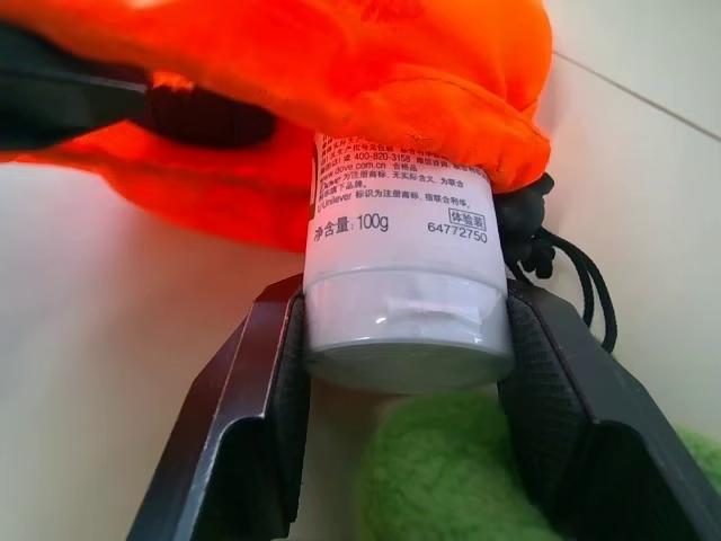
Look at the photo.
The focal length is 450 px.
<question>Find the depth of the white tube @ column 403, row 295.</question>
<answer>The range from the camera to the white tube @ column 403, row 295 is 7.0cm.</answer>
<question>How far does the surface at column 701, row 135 lie from the point of view of this shot?</question>
<answer>Relative to the camera, the surface at column 701, row 135 sits at a depth of 17.7cm.</answer>
<question>How do the surface at column 480, row 105 and the surface at column 686, row 127 compare, which is closer to the camera?</question>
<answer>Looking at the surface at column 480, row 105 and the surface at column 686, row 127, the camera sits closer to the surface at column 480, row 105.</answer>
<question>Distance of the white tube @ column 403, row 295 relative to the surface at column 701, row 135?</question>
<answer>The surface at column 701, row 135 and the white tube @ column 403, row 295 sit about 18.0cm from each other.</answer>
